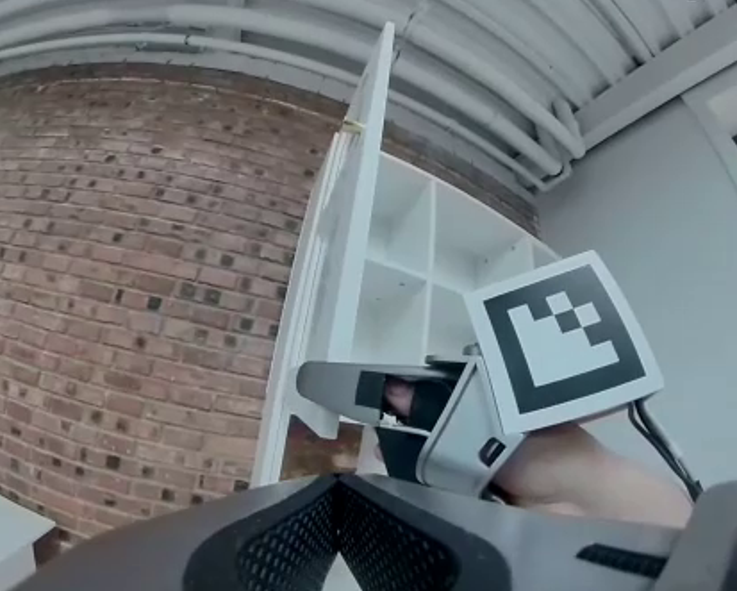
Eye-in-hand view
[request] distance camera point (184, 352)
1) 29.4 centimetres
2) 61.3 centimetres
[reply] 2
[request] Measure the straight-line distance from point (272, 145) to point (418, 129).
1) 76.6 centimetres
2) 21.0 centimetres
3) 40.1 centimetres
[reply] 1
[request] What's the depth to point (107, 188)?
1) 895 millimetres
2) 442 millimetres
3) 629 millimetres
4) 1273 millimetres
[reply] 3
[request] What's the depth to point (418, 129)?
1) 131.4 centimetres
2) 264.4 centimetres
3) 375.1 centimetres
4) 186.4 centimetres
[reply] 1
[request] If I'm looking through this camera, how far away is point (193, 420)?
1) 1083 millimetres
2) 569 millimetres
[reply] 2
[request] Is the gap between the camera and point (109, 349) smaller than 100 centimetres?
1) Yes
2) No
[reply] 1
